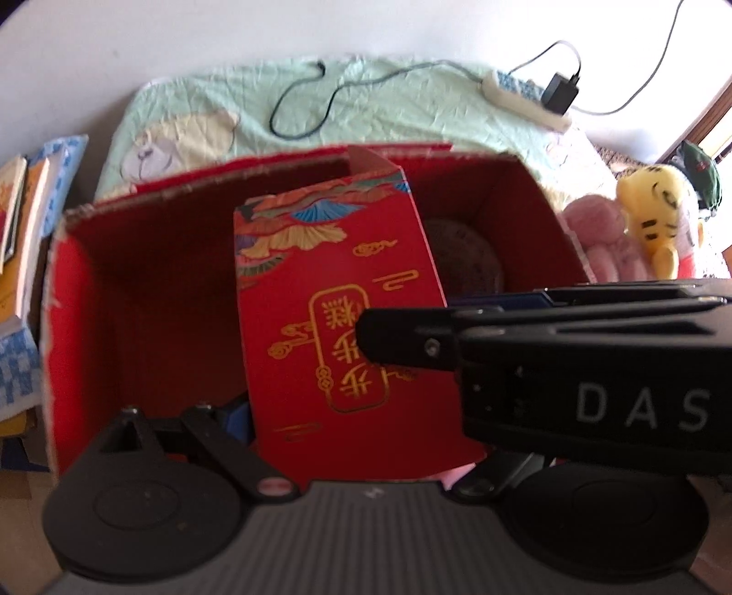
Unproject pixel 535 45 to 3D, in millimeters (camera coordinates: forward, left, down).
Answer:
(487, -323, -530)

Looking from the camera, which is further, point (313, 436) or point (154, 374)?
point (154, 374)

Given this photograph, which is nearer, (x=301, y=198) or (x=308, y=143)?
(x=301, y=198)

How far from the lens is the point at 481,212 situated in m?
0.26

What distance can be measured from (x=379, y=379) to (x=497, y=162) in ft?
0.58

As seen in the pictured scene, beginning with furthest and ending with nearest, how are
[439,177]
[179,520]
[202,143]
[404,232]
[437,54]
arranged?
[437,54] > [202,143] > [439,177] > [404,232] > [179,520]

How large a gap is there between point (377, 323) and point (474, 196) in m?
0.18

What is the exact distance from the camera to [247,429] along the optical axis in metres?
0.11

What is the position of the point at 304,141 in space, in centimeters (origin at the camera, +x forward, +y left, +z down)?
(35.5, 8.4, -18.8)

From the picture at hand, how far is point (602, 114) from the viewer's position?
0.69 meters

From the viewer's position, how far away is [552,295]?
11.9 centimetres

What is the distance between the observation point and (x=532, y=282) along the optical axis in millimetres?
227

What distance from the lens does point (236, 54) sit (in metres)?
0.39

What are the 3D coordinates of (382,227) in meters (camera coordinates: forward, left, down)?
(0.132, -0.002, -0.030)

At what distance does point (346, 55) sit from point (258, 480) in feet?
1.99

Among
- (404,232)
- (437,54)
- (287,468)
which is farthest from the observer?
(437,54)

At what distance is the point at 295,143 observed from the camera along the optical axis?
0.35 meters

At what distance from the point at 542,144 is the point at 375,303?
19.64 inches

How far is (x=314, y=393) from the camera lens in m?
0.12

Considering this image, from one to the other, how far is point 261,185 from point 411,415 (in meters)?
0.14

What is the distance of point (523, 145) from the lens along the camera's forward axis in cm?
44.1

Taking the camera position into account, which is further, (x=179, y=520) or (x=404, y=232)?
(x=404, y=232)

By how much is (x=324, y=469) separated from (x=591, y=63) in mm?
919
